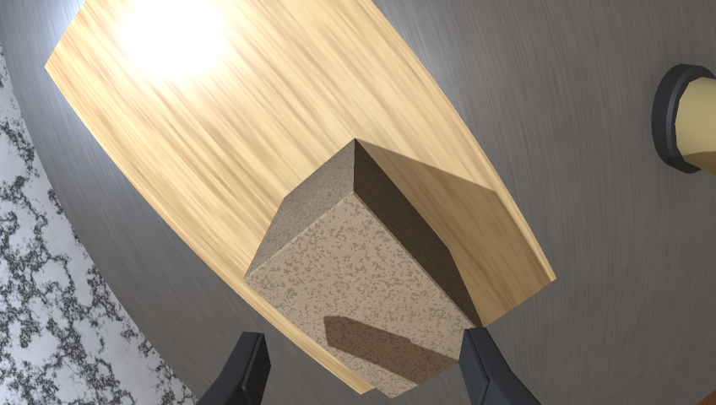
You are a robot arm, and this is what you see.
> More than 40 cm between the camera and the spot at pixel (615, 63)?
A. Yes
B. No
B. No
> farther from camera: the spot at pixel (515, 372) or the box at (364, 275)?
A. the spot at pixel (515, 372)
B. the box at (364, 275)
A. the spot at pixel (515, 372)
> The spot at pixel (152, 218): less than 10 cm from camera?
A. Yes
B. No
B. No
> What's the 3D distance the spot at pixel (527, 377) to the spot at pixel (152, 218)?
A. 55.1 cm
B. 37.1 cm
B. 37.1 cm
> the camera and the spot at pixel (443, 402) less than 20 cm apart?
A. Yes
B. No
B. No
